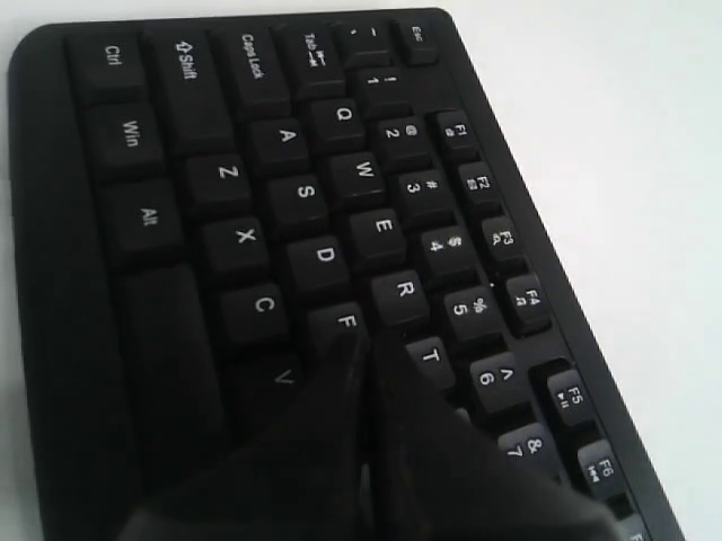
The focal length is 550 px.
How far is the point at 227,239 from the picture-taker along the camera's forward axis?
14.1 cm

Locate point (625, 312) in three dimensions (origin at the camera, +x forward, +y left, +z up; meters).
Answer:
(0.199, -0.094, -0.023)

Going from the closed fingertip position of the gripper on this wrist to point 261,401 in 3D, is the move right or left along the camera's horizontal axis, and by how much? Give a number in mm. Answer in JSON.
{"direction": "left", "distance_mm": 24}

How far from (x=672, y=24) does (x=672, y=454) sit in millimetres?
209

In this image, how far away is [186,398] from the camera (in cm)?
12.5

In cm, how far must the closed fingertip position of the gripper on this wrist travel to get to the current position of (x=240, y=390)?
3.0

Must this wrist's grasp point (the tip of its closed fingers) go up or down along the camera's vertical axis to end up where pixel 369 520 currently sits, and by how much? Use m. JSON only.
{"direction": "down", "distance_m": 0.027}

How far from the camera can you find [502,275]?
0.16 meters

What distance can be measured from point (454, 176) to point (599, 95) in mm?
109

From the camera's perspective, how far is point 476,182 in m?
0.17

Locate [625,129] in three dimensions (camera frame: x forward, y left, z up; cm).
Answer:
(23.6, -11.2, 5.0)

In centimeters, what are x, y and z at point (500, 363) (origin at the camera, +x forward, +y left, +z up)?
(14.9, -3.8, -3.1)

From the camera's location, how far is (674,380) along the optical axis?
195mm

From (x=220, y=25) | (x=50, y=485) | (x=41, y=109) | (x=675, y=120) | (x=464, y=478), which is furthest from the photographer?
(x=675, y=120)

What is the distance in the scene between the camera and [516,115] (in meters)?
0.22

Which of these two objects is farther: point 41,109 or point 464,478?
point 41,109

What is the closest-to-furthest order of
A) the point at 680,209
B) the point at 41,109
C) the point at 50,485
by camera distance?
the point at 50,485, the point at 41,109, the point at 680,209

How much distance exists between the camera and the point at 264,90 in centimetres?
16.1

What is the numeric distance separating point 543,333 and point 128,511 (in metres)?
0.11

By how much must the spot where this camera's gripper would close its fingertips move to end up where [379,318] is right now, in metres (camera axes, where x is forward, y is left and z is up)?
(0.024, -0.003, 0.015)

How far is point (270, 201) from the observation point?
148mm

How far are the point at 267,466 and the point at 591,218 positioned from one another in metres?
0.18

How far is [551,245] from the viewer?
173mm

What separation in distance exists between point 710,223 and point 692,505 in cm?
11.3

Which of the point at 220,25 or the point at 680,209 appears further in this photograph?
the point at 680,209

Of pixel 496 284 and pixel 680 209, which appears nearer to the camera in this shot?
pixel 496 284
